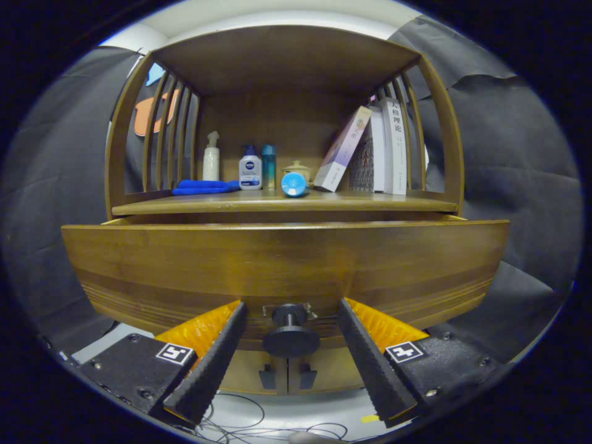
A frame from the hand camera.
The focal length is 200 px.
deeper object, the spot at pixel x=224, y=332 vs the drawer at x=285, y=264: the drawer at x=285, y=264
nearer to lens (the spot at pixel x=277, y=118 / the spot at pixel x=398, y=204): the spot at pixel x=398, y=204
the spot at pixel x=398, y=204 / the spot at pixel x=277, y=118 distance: 18.2 inches
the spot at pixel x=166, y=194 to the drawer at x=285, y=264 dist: 14.6 inches
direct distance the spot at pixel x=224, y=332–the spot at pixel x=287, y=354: 1.9 inches
